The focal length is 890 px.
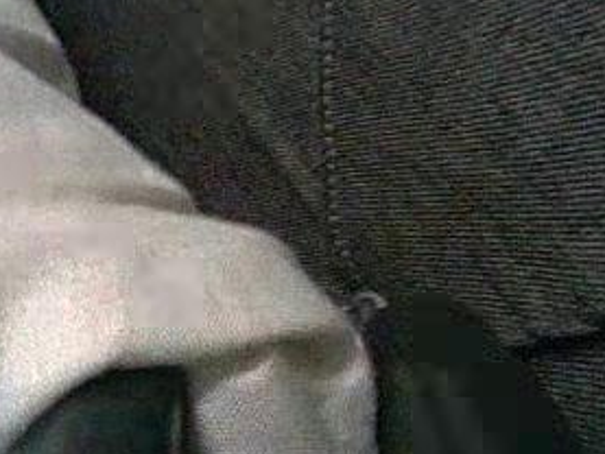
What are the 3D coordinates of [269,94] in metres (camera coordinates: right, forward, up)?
(-0.008, 0.215, 0.031)

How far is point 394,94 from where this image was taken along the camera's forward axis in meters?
0.177

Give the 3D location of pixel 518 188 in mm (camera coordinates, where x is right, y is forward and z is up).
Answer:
(34, 148, 6)

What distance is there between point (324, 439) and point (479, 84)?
0.299 feet

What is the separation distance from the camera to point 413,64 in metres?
0.172

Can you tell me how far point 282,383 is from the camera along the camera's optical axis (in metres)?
0.081

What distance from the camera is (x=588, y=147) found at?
137 mm

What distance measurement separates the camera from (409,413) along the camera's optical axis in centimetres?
7.7

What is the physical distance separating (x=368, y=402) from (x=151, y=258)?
0.081 ft

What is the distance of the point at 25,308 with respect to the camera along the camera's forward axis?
0.252 ft

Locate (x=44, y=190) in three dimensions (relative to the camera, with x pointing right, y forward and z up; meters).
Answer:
(-0.035, 0.117, 0.005)

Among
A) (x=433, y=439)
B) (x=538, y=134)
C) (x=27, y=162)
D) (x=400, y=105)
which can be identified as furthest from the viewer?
(x=400, y=105)

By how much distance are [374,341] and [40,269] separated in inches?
1.30

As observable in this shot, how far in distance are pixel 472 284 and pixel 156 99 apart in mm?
136

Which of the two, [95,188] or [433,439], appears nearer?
[433,439]

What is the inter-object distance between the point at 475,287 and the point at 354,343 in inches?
2.85

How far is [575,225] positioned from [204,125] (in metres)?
0.124

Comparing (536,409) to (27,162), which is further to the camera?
(27,162)

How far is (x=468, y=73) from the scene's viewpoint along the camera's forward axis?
0.522 ft

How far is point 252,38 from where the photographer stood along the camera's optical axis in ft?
0.726

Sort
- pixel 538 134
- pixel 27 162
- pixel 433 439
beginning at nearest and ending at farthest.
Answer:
pixel 433 439
pixel 27 162
pixel 538 134

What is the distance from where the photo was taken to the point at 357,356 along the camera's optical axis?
0.284 ft

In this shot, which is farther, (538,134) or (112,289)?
(538,134)
